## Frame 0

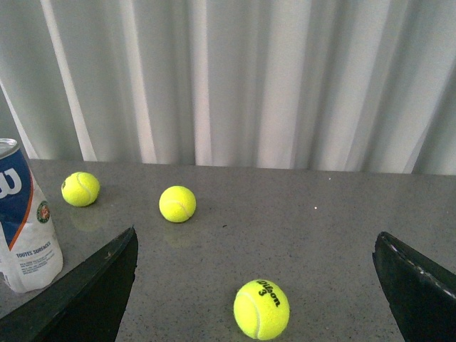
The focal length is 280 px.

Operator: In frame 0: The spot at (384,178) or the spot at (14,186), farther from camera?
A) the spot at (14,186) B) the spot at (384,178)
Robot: B
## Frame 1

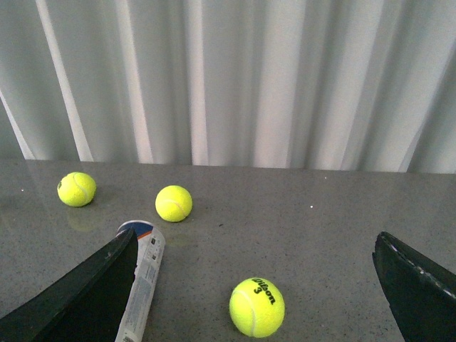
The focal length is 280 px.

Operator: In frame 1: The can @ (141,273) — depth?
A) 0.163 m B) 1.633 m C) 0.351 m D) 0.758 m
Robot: C
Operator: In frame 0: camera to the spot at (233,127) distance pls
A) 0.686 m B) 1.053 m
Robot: A
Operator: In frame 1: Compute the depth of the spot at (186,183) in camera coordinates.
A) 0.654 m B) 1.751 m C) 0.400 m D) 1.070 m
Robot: A
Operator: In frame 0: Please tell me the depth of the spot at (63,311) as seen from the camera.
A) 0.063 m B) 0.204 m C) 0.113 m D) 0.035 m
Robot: A
